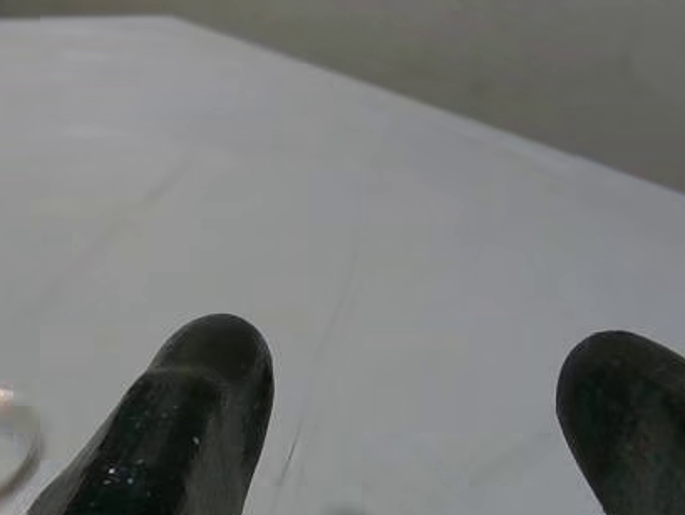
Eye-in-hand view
How much more distant from the viewpoint is the spot at column 546, row 180 than the spot at column 329, row 264 in cm? Answer: 12.7 cm
How much more distant from the viewpoint is the spot at column 431, row 514 than the spot at column 161, row 487 in cm? Answer: 12.3 cm
How much more distant from the viewpoint is the spot at column 223, row 145 than the spot at column 226, row 378 in cm? Answer: 36.1 cm
What's the distance to the spot at column 391, row 421 from the camera position in cm? Answer: 21.7 cm
